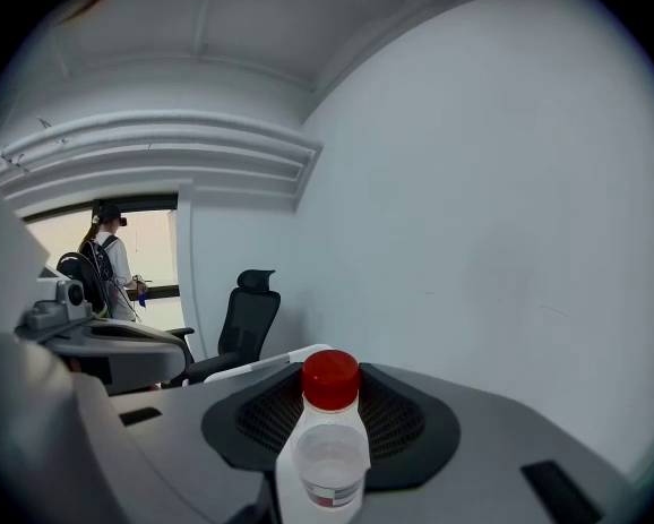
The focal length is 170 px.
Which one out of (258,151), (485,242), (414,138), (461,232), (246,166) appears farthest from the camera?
(246,166)

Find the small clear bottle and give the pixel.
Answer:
(330,457)

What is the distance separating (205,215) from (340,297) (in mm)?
1252

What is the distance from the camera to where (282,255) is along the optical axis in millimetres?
1593

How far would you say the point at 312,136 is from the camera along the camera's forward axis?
1.322m

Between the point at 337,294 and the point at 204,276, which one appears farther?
the point at 204,276

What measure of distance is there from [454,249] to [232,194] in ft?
5.223

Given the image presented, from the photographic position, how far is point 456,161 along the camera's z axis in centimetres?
49.4

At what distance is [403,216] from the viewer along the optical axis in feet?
2.307

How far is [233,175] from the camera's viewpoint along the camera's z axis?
1.325 metres

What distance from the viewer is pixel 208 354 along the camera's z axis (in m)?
1.255

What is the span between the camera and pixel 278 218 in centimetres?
155.5

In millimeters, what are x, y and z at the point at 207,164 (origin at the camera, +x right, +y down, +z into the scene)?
(-1007, -835, 1203)

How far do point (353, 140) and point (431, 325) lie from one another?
108.5 centimetres

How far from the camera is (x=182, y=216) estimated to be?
1126 millimetres

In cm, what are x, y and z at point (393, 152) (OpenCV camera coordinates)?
(30.9, -52.9, 71.8)

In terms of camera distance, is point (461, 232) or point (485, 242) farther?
point (461, 232)

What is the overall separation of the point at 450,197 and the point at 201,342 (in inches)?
75.87
